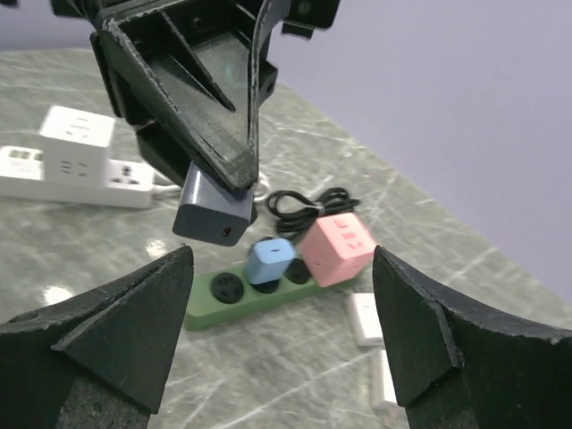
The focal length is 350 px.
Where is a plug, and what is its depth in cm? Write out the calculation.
Location: (78, 136)
Edge pixels: (70, 184), (79, 110)
Size in pixels = sqrt((79 - 70)**2 + (184 - 110)**2) = 75 px
Actual size ~ 8.0 cm
Distance = focal length * actual size / size in pixels = 350 * 8.0 / 75 = 37.3 cm
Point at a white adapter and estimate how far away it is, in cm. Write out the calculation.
Location: (360, 304)
Edge pixels: (358, 293), (370, 346)
Size in pixels = sqrt((370 - 358)**2 + (346 - 293)**2) = 54 px
Actual size ~ 6.3 cm
Distance = focal length * actual size / size in pixels = 350 * 6.3 / 54 = 40.8 cm
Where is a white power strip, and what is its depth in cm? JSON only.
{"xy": [130, 187], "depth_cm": 41.1}
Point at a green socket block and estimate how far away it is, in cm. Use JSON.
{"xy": [207, 312], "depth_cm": 34.4}
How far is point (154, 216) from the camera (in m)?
0.433
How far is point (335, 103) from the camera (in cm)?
77.1
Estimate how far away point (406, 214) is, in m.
0.644
